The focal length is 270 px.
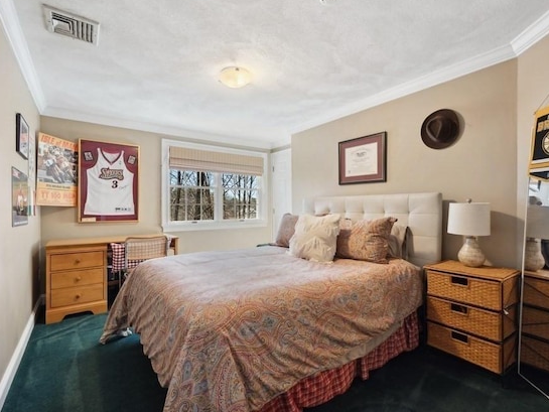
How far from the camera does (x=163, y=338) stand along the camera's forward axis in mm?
1459

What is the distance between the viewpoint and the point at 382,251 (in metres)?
2.39

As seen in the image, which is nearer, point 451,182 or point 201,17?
point 201,17

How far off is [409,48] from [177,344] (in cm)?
260

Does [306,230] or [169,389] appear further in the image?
[306,230]

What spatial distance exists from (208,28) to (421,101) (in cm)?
212

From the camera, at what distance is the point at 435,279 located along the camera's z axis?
7.37ft

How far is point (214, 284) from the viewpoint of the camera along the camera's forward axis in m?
1.62

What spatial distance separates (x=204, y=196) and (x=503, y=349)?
13.1 ft

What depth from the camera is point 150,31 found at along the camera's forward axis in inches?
74.9

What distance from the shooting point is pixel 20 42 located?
195 centimetres

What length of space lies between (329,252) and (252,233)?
285 cm

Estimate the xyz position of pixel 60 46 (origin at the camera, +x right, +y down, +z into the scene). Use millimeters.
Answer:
(-1666, -1239, 2064)

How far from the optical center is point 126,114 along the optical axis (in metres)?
3.58

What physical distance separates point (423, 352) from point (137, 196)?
12.4ft

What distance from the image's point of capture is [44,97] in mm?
2972

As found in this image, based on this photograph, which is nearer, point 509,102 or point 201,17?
point 201,17

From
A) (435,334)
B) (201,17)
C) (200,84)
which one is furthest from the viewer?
(200,84)

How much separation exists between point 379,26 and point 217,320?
6.99 feet

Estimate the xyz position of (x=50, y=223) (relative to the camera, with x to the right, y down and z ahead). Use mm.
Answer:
(-2790, 214, 3285)

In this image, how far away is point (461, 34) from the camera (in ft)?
6.76

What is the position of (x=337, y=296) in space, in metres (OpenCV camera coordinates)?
(0.39, 0.56, 1.70)

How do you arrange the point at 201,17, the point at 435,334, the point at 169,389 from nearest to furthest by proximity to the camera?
the point at 169,389
the point at 201,17
the point at 435,334
